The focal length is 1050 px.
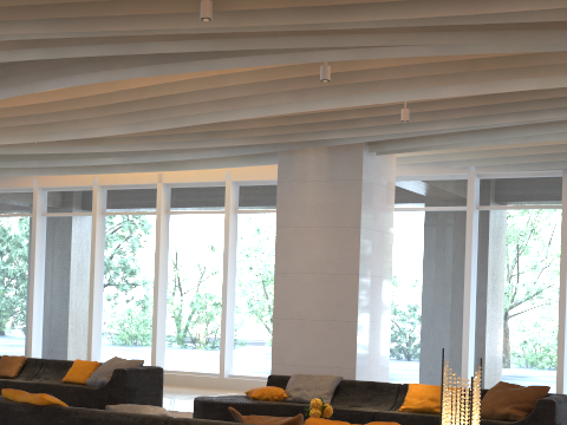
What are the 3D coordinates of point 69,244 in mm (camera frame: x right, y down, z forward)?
(-3979, 600, 19272)

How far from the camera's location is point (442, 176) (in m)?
16.2

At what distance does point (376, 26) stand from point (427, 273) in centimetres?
871

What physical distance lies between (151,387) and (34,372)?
194cm

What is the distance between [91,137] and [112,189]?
18.2 ft

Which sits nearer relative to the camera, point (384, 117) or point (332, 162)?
point (384, 117)

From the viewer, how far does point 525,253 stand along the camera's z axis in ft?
51.2

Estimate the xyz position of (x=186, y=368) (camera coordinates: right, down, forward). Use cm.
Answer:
(-169, 271, 1792)

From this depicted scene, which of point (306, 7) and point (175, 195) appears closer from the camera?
point (306, 7)

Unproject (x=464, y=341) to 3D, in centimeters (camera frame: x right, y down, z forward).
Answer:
(269, 193, 1561)

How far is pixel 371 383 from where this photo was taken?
11933 mm

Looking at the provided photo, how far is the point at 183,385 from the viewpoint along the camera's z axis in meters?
17.7

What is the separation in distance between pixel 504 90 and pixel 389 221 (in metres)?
4.94

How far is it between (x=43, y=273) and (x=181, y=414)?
747 centimetres

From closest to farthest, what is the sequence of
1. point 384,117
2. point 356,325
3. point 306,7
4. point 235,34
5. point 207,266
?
point 306,7, point 235,34, point 384,117, point 356,325, point 207,266

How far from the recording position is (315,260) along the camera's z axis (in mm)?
14127

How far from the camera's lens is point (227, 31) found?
8.18m

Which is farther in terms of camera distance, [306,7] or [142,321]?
[142,321]

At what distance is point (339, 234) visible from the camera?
14008mm

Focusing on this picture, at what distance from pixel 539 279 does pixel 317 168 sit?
3827 mm

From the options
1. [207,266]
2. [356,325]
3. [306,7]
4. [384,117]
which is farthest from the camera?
[207,266]

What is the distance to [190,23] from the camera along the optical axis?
26.5 feet

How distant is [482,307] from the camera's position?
15784mm
